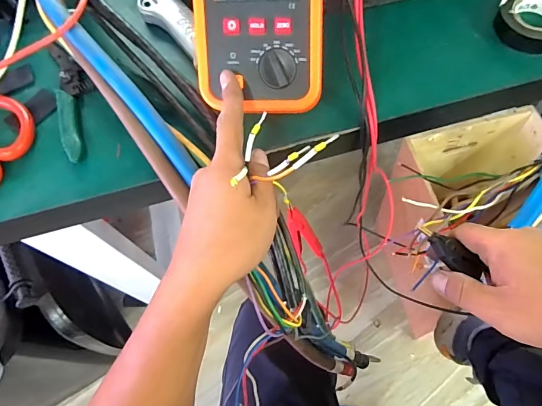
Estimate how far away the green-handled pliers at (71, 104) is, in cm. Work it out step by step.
Edges: (60, 44), (73, 164)
Real size across the view ≈ 11.5 cm
Size in the image = √((73 − 60)² + (164 − 44)²) = 121 px
Focal length ≈ 380 px
Depth = focal length × real size / size in the image = 380 × 11.5 / 121 = 36.1 cm
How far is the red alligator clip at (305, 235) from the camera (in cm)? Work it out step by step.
Edges: (290, 204), (318, 258)
Real size across the view ≈ 6.4 cm
Size in the image = √((318 − 290)² + (258 − 204)²) = 61 px
Depth = focal length × real size / size in the image = 380 × 6.4 / 61 = 39.9 cm
